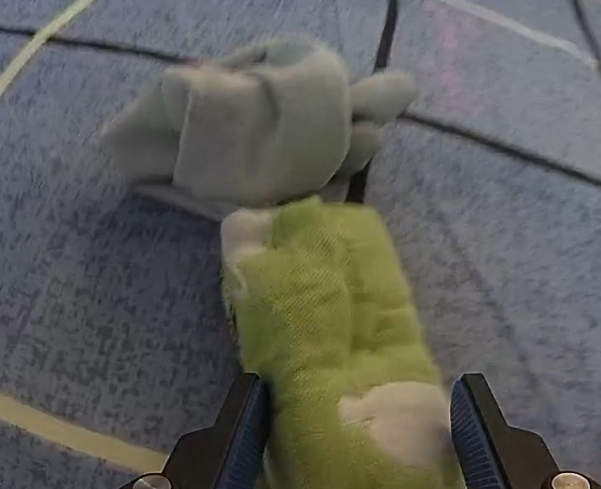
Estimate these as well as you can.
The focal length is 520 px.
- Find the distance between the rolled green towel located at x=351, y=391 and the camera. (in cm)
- 11 cm
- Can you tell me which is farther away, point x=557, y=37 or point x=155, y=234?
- point x=557, y=37
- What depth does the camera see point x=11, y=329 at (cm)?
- 14 cm
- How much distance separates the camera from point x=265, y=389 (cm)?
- 12 cm
